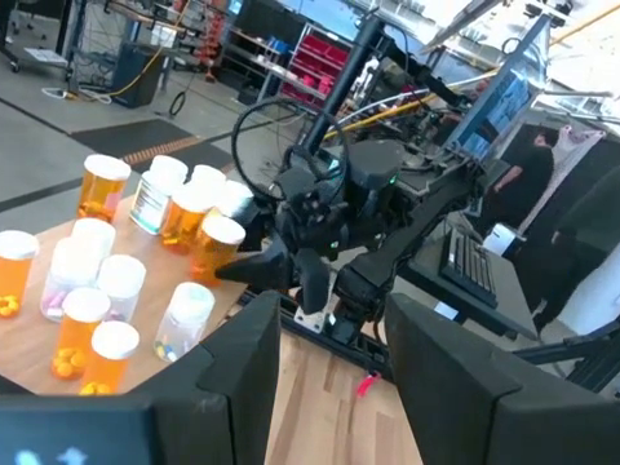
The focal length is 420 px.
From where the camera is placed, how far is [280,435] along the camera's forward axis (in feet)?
1.64

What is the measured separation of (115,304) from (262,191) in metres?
0.24

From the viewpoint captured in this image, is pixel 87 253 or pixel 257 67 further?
pixel 257 67

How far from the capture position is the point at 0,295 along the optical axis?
0.29 m

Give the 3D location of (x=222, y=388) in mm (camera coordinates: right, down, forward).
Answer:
(-13, 22, 59)

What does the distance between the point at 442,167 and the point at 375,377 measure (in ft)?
1.14

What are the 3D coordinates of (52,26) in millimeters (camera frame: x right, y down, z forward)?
(-2504, -2001, 3964)

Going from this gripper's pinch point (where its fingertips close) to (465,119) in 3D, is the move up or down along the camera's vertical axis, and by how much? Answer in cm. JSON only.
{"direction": "up", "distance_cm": 28.2}

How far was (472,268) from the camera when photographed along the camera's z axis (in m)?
1.10

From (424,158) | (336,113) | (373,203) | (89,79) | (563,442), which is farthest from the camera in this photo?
(89,79)

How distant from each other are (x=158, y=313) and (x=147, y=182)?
0.550 ft

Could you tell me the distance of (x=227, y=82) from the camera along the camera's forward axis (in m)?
5.14

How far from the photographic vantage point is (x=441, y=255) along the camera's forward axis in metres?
1.16

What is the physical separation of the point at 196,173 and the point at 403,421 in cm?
46.3

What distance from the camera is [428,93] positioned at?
115.4 centimetres

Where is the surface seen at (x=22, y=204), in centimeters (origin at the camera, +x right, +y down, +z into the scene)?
(-145.6, -14.1, 205.9)

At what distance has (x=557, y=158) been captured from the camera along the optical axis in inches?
144.67

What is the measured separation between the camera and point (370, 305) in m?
0.66

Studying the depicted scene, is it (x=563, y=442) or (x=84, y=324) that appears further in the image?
(x=84, y=324)

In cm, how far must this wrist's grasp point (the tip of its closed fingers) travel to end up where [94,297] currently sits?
22.9

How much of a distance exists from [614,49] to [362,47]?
4720 mm

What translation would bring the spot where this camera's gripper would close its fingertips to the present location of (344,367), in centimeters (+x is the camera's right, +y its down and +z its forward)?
(4.8, 19.6, 56.0)

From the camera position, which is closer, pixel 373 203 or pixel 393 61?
pixel 373 203

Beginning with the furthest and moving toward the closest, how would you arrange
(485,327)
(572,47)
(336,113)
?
(572,47) > (336,113) > (485,327)

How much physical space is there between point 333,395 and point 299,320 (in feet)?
0.45

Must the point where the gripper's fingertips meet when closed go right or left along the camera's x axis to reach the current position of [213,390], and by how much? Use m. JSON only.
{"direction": "left", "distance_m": 0.020}

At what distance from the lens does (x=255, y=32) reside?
4.80 metres
